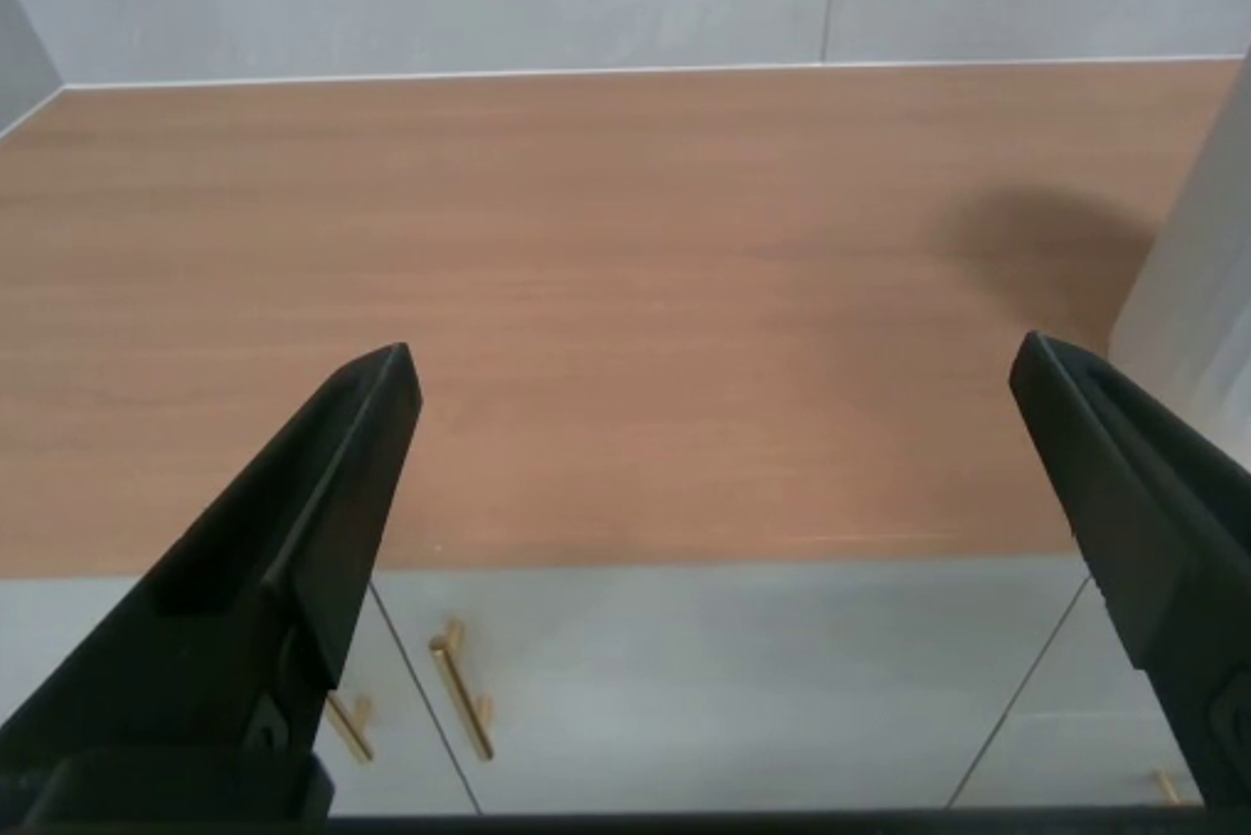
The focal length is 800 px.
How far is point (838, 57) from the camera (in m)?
0.826
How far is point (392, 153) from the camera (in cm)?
69.1
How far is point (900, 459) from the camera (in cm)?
43.7
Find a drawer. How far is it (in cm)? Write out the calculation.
Position in the image: (752, 685)
Opposite edges: (427, 695), (1020, 681)
Size in the image = √((1020 − 427)² + (695 − 681)²) = 593 px
Physical size ≈ 40.1 cm
Depth = focal length × physical size / size in the image = 800 × 40.1 / 593 = 54.1 cm
